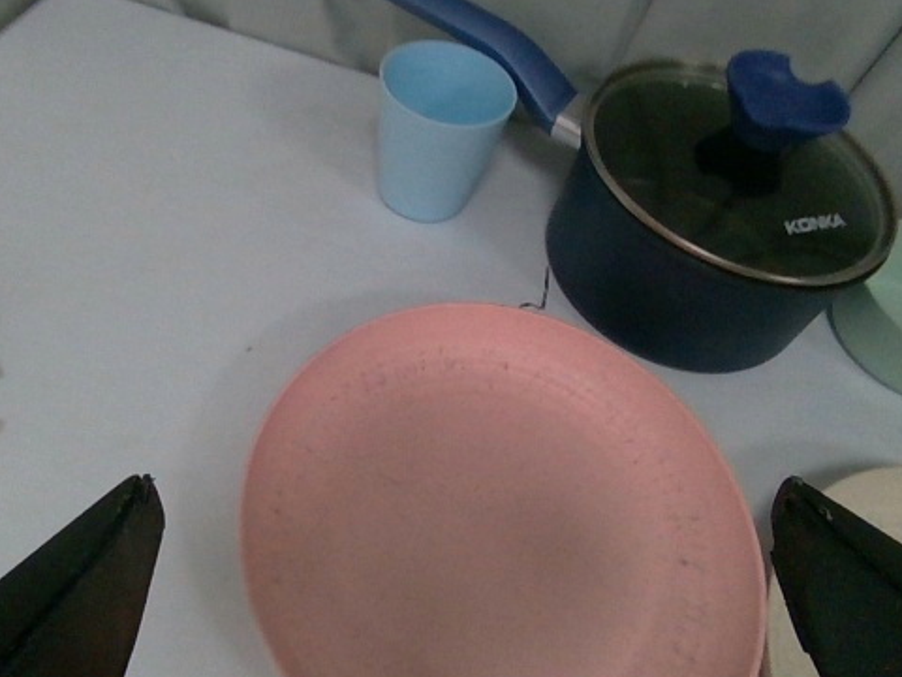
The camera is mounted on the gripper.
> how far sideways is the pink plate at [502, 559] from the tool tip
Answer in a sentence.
Measured left/right from the fingertips, the pink plate sits 4.4cm to the right.
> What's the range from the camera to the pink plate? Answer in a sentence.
The image puts the pink plate at a depth of 33.0cm.
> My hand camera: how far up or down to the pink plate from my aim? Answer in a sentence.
In the eye-in-hand camera, the up/down gap between the gripper's aim and the pink plate is 18.5cm down.
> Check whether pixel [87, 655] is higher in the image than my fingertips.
No.
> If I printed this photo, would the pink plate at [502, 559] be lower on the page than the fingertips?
Yes.
